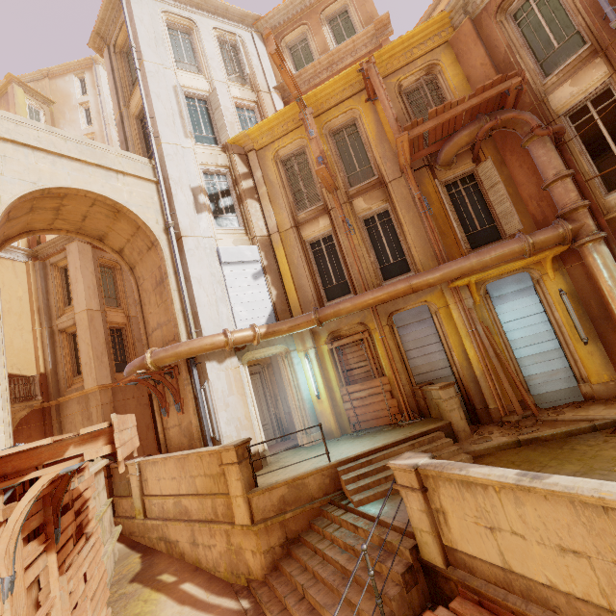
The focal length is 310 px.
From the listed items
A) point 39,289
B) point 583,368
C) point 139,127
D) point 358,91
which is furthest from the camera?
point 39,289

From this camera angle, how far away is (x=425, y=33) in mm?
10594

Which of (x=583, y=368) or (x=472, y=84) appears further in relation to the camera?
(x=472, y=84)

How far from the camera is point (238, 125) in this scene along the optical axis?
13.4 m

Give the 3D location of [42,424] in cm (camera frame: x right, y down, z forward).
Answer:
(-1306, 576, 1516)

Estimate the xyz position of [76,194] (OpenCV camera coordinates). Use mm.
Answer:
(-6928, -3385, 9219)

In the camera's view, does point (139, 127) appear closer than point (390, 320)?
No

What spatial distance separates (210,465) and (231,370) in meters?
2.71

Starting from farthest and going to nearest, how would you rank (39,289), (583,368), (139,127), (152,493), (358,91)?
(39,289)
(139,127)
(358,91)
(152,493)
(583,368)

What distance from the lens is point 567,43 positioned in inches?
337

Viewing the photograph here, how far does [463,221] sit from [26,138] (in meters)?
13.3

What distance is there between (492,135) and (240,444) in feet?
39.1

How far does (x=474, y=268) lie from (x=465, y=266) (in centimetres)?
27

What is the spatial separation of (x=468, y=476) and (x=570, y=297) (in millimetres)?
7441

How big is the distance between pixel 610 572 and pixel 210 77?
18.2 meters

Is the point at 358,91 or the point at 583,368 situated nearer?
the point at 583,368

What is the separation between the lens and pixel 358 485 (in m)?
7.06

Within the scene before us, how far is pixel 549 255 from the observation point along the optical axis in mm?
8461

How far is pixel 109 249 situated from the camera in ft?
38.0

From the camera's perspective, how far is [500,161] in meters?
9.80

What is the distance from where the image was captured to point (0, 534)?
3648 mm

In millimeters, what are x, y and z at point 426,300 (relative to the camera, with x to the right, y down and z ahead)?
(3923, -238, 10164)

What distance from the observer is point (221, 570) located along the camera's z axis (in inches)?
314
